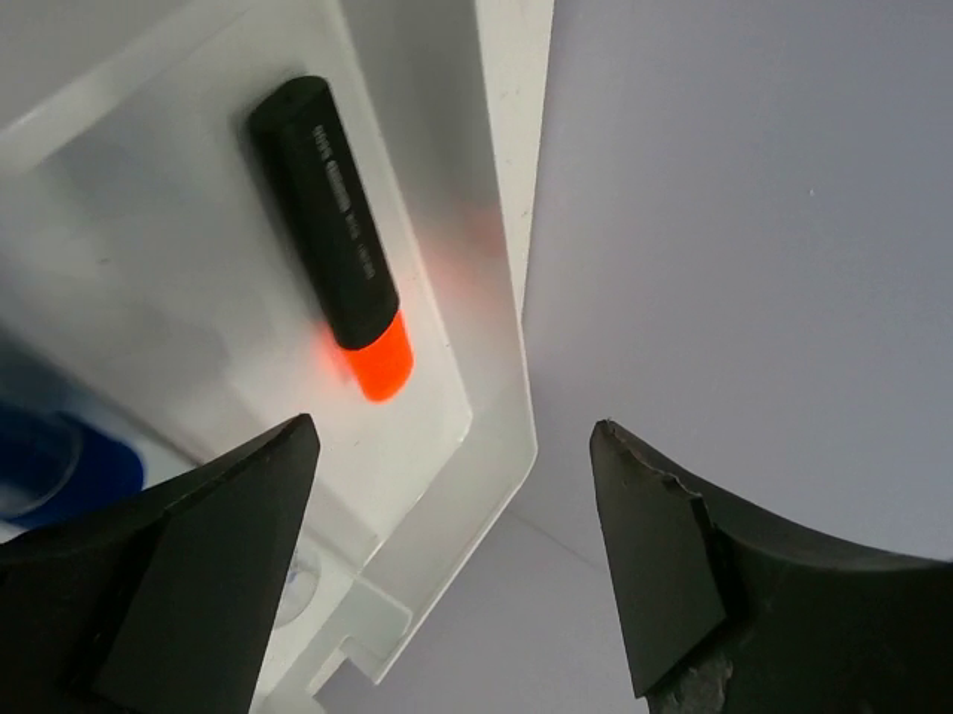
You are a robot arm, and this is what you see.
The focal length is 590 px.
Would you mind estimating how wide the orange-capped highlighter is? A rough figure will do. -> 2 cm
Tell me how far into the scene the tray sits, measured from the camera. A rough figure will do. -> 16 cm
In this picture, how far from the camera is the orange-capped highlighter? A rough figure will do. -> 15 cm
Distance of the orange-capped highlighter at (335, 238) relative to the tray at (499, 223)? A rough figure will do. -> 5 cm
